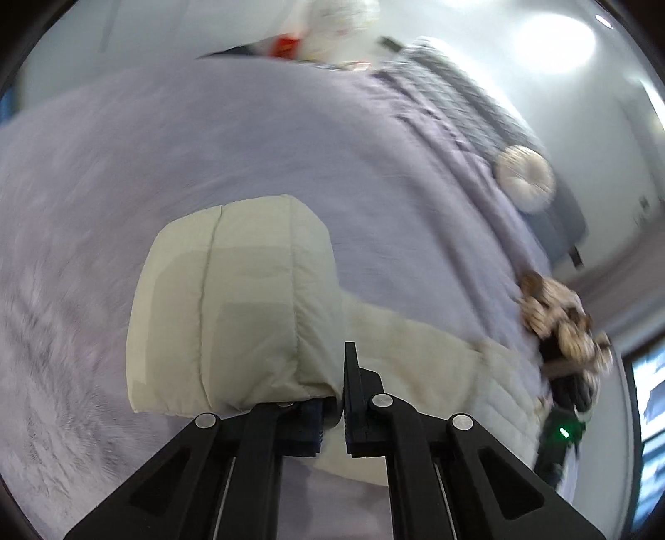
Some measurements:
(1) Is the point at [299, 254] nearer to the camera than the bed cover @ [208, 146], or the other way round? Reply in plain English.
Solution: Of the bed cover @ [208, 146] and the point at [299, 254], the camera is closer to the point at [299, 254].
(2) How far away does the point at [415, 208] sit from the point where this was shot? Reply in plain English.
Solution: Relative to the camera, the point at [415, 208] sits at a depth of 0.415 m.
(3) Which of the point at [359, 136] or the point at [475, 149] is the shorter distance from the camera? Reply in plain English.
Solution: Looking at the point at [359, 136] and the point at [475, 149], the camera sits closer to the point at [359, 136].
